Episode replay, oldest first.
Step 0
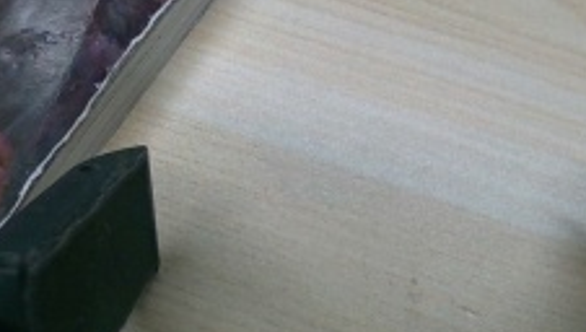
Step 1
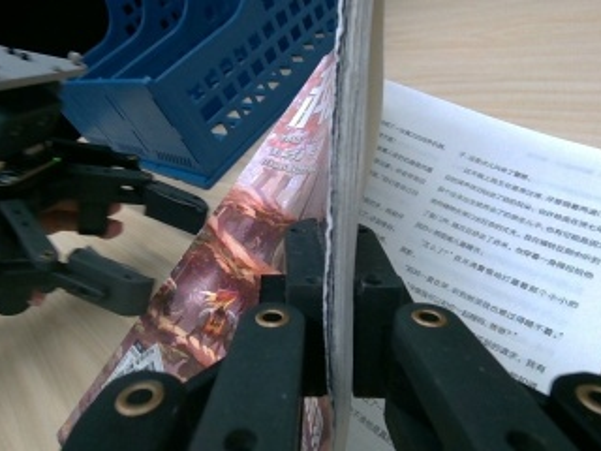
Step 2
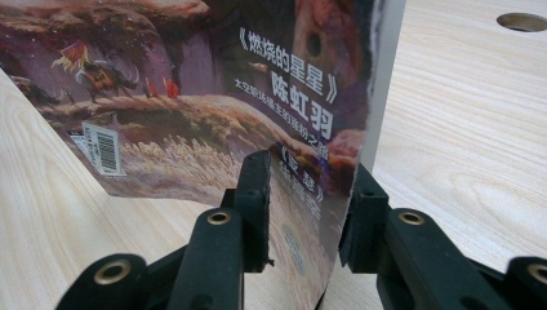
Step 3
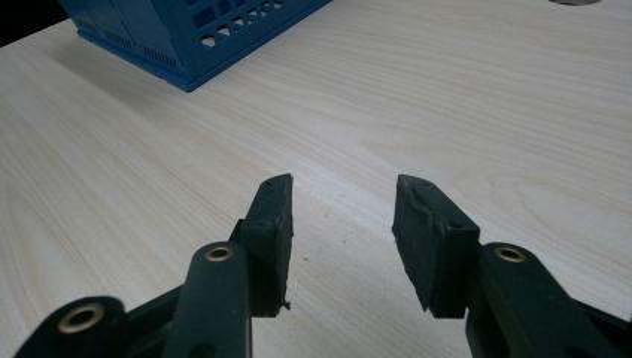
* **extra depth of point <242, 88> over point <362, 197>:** 90 mm.
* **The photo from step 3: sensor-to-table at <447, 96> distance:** 234 mm.
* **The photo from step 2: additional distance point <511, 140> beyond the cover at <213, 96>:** 88 mm.
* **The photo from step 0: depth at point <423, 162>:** 107 mm.
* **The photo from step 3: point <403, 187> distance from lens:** 94 mm.
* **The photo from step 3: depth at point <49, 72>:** 345 mm.
